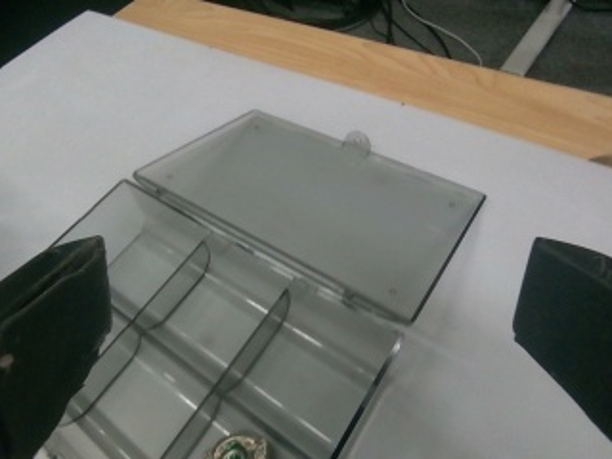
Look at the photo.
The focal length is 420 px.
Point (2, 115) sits 36 cm from the camera.
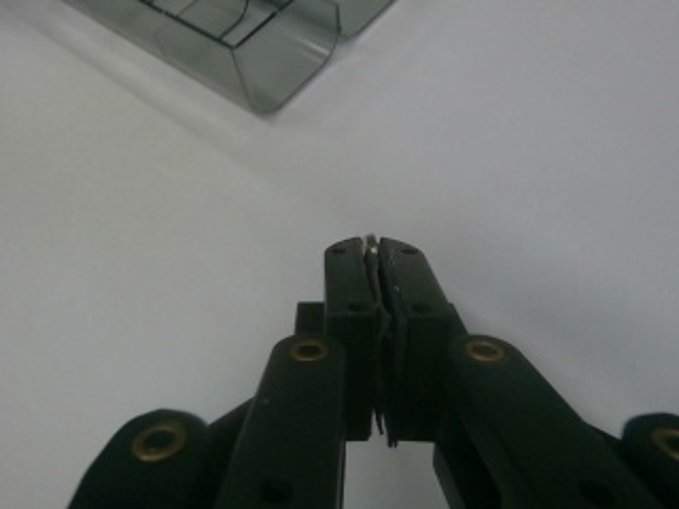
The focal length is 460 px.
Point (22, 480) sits 15 cm from the camera.
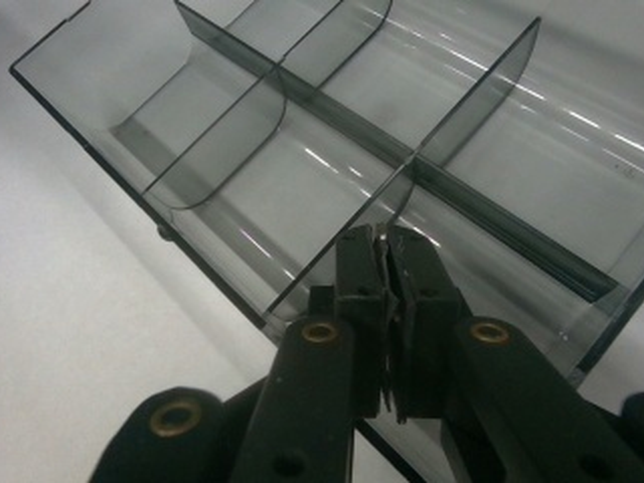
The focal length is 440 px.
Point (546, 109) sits 14 cm from the camera.
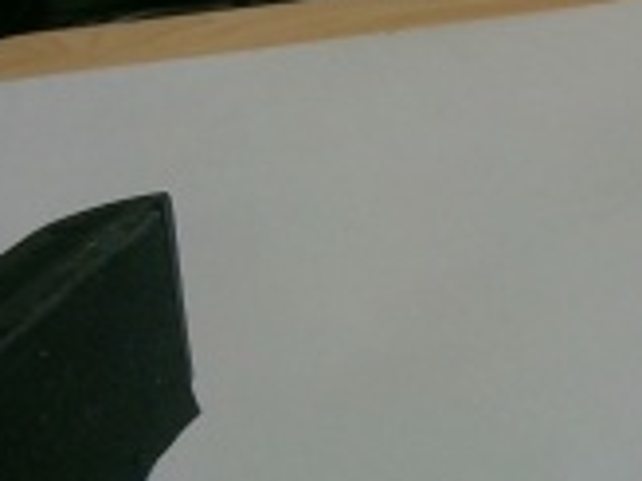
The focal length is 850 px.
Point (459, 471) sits 21 cm from the camera.
